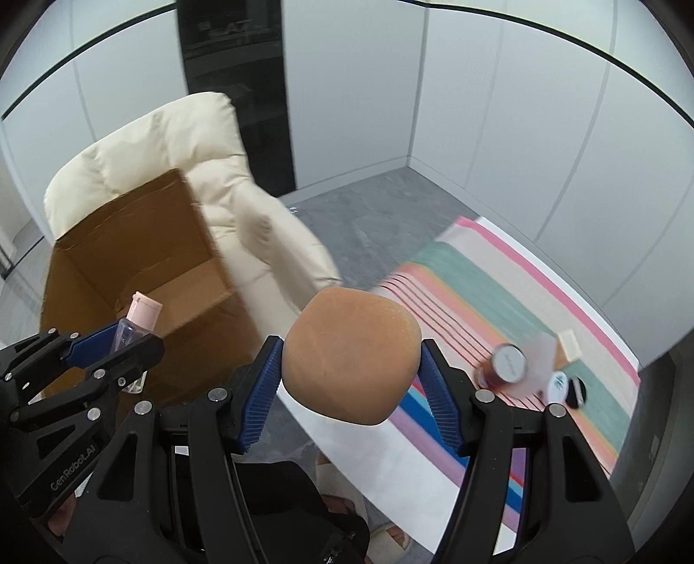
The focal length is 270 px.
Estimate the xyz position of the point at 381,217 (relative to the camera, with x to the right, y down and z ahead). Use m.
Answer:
(0.157, -0.261, 1.214)

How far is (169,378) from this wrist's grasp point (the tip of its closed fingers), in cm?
20.2

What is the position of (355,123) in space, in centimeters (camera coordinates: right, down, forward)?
(3.6, -70.9, 112.3)

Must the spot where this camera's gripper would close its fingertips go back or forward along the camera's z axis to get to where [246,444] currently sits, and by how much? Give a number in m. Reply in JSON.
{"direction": "back", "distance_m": 0.067}

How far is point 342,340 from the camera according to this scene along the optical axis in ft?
0.352

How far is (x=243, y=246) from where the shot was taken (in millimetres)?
514

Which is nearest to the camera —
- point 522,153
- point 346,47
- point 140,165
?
point 140,165

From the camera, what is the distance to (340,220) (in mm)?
1198

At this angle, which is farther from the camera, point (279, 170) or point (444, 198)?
point (444, 198)

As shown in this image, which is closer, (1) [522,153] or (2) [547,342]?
(2) [547,342]

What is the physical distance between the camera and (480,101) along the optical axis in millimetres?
905

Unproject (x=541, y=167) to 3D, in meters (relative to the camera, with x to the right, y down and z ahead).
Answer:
(0.802, -0.438, 0.825)

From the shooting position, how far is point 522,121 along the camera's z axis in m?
0.793

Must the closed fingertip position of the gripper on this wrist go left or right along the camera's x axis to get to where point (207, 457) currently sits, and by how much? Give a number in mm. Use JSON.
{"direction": "left", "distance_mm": 35}

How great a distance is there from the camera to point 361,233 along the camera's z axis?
45.05 inches

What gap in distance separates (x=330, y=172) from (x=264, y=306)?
99.5 cm

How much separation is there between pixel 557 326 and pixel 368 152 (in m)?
1.214

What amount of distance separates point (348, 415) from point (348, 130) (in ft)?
4.153

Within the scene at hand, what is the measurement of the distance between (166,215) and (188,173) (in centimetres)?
17.1

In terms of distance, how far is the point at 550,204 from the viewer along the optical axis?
865 mm

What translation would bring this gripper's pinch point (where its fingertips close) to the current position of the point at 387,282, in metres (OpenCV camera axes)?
(0.062, -0.022, 0.296)

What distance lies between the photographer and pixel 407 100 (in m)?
1.169

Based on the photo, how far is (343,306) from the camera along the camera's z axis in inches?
4.61

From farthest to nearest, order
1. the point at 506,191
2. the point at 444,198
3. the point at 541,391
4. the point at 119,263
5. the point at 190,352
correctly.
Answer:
the point at 444,198 > the point at 506,191 > the point at 119,263 > the point at 541,391 > the point at 190,352

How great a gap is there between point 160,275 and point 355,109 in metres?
1.070

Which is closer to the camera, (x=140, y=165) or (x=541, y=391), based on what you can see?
(x=541, y=391)

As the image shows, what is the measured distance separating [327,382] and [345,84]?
119.7cm
